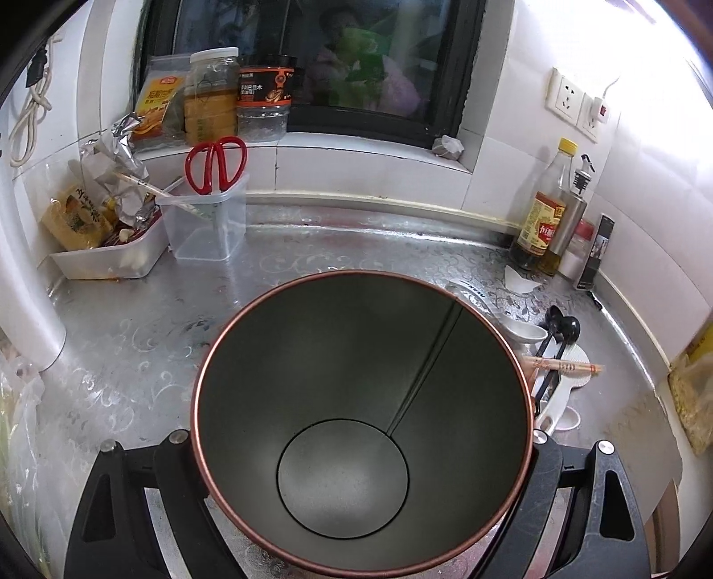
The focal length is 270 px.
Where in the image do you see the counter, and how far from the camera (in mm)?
[134,339], 201 mm

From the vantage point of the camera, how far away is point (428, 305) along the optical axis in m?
0.091

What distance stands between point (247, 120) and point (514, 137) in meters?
0.404

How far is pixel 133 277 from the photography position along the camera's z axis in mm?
253

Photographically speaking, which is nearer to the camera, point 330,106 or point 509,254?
point 330,106

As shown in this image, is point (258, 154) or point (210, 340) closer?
point (210, 340)

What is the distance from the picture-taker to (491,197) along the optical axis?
15.82 inches

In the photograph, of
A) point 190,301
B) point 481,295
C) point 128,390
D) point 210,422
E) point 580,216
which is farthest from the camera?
point 580,216

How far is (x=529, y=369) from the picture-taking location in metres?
0.222

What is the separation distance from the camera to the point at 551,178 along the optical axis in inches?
12.51

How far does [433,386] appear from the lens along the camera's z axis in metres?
0.104

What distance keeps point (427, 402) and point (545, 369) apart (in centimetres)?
20.7

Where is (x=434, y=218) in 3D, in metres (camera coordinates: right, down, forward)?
(0.125, -0.139, 0.408)

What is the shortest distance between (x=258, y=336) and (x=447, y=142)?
410mm

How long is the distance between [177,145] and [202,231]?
0.589 ft

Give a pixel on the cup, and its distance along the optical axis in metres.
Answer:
[363, 423], 0.137 metres

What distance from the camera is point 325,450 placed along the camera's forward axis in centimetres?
13.3

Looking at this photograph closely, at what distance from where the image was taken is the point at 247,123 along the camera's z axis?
11.60 inches

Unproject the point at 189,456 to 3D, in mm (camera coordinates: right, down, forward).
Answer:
(-50, 46, 62)
